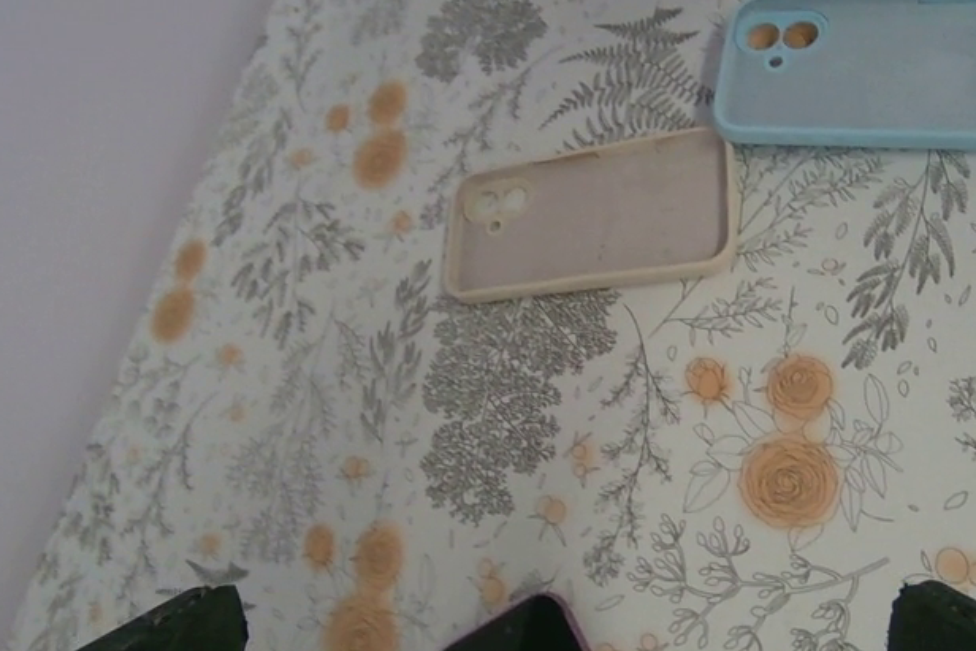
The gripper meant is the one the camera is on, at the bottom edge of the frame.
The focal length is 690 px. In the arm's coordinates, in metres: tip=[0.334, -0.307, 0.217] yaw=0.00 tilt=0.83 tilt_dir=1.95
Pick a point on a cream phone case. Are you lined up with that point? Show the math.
Cream phone case: pixel (601, 217)
Going straight down, the gripper lands at: (757, 607)
Gap right in the image ≈ -0.057 m
Gap up in the image ≈ 0.188 m
Image right, in the arm's axes = (cos(yaw), sin(yaw)) = (cos(0.00), sin(0.00)) = (1.000, 0.000)
Image up, in the arm's axes = (-sin(yaw), cos(yaw)) = (0.000, 1.000)
Move = gap right × image right + gap up × image up = -0.057 × (1.000, 0.000) + 0.188 × (0.000, 1.000) = (-0.057, 0.188) m
Target = tip + move = (0.334, -0.307) + (-0.057, 0.188) = (0.277, -0.119) m
Distance to move = √((-0.057)² + 0.188²) = 0.196 m
Lined up (within 0.02 m)? 0.196 ≥ 0.02, so no
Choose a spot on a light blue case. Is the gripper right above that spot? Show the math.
Light blue case: pixel (932, 72)
Going straight down, the gripper lands at: (757, 607)
Gap right in the image ≈ 0.100 m
Gap up in the image ≈ 0.226 m
Image right, in the arm's axes = (cos(yaw), sin(yaw)) = (cos(0.00), sin(0.00)) = (1.000, 0.000)
Image up, in the arm's axes = (-sin(yaw), cos(yaw)) = (0.000, 1.000)
Move = gap right × image right + gap up × image up = 0.100 × (1.000, 0.000) + 0.226 × (0.000, 1.000) = (0.100, 0.226) m
Target = tip + move = (0.334, -0.307) + (0.100, 0.226) = (0.434, -0.081) m
Distance to move = √(0.100² + 0.226²) = 0.247 m
Lined up (within 0.02 m)? 0.247 ≥ 0.02, so no
